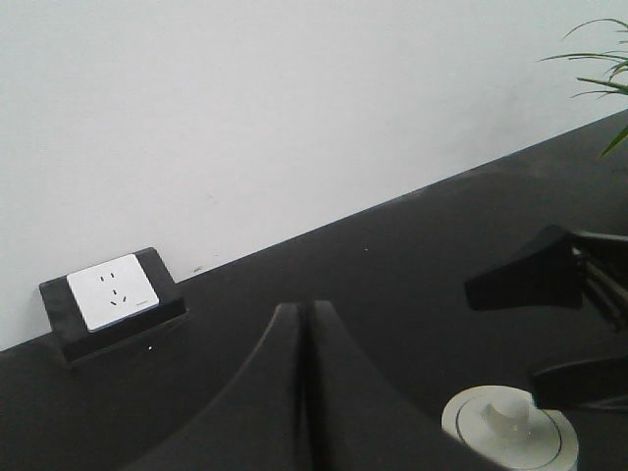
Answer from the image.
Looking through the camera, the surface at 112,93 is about 60.0 cm away.
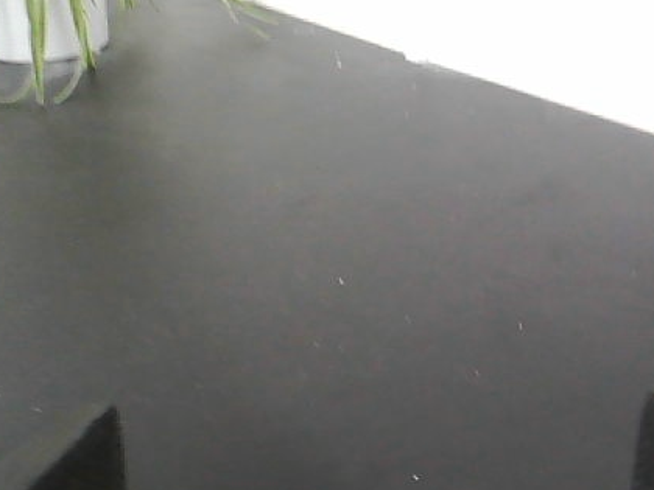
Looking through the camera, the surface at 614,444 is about 34.2 cm away.
